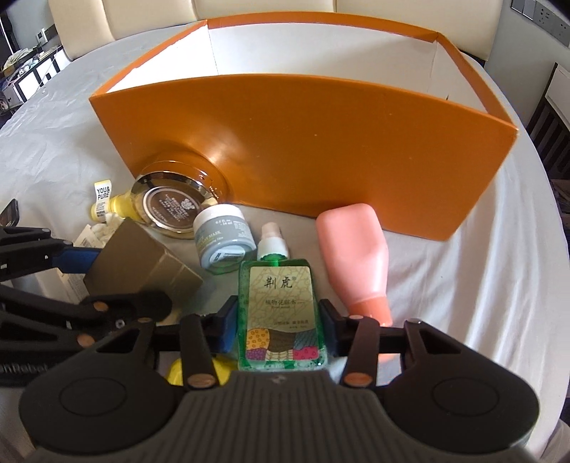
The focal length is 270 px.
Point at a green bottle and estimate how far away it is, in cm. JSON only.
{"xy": [280, 299], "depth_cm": 13.0}
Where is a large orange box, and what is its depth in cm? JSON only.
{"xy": [303, 135], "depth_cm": 14.5}
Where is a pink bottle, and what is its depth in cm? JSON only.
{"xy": [352, 249], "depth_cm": 15.7}
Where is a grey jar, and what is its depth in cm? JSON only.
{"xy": [223, 238], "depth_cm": 16.8}
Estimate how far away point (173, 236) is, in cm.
21.2
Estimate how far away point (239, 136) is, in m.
0.157
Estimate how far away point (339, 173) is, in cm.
16.3
